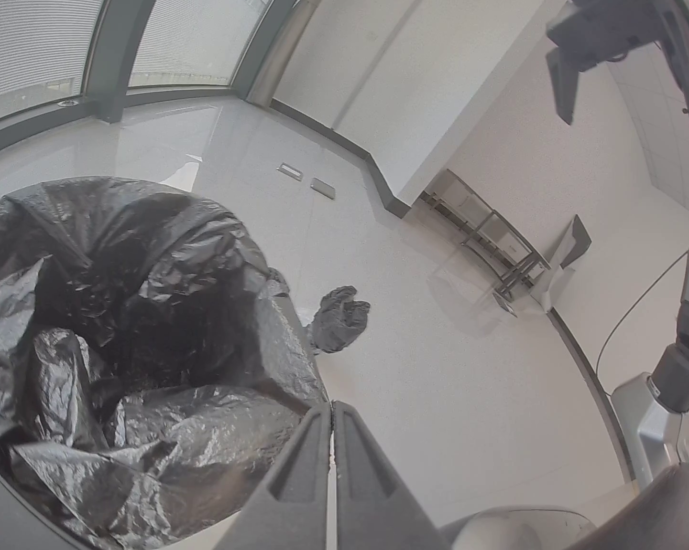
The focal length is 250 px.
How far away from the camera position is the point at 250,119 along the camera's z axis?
134.2cm

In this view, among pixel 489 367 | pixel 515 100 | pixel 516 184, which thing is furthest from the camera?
pixel 516 184

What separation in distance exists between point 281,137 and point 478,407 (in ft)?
5.42

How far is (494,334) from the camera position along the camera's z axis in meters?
1.10

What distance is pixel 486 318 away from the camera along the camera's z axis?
119.2 centimetres

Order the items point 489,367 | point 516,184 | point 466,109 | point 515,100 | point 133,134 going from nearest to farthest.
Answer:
point 133,134, point 489,367, point 466,109, point 515,100, point 516,184

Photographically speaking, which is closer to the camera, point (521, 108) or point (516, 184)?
point (521, 108)

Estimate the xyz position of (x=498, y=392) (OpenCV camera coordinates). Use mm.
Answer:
(559, 415, 759)

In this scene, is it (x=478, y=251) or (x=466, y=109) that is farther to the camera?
(x=478, y=251)

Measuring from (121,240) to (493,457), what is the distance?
85.9 centimetres

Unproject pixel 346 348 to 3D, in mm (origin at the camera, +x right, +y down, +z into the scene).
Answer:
(6, 157, 513)

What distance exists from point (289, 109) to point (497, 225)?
2486 millimetres

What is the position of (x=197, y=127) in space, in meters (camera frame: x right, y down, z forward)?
(-0.621, -0.640, 0.854)

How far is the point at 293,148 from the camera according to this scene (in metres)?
1.33

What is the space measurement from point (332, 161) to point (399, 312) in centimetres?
126.2

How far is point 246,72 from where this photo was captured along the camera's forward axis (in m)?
1.55

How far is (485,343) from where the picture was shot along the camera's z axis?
37.92 inches

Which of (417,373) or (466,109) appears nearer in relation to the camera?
(417,373)

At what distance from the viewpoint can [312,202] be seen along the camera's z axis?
93.3 cm

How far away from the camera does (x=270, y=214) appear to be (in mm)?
707

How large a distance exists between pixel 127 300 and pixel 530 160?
328.8 centimetres

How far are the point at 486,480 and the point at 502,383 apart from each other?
1.497 ft

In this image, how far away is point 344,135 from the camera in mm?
2222
